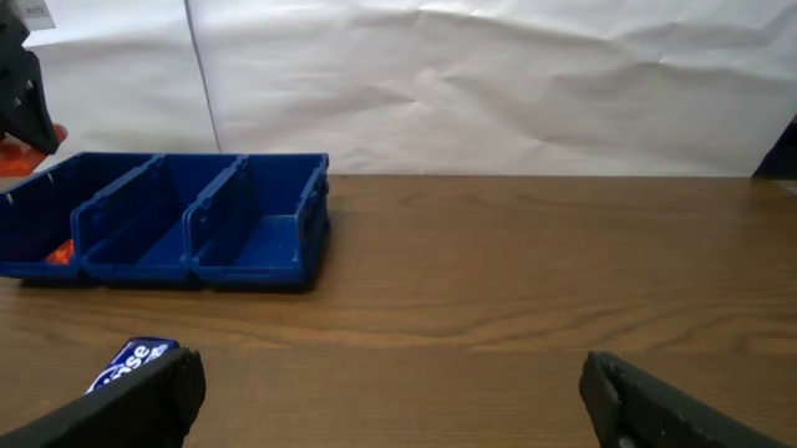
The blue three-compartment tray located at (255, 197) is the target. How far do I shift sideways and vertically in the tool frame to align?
173 mm to the left and 122 mm down
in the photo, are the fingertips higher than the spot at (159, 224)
no
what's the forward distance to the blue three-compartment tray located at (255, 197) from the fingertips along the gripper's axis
363 mm
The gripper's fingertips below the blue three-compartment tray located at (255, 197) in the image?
yes
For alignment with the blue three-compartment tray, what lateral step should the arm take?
173 mm to the left
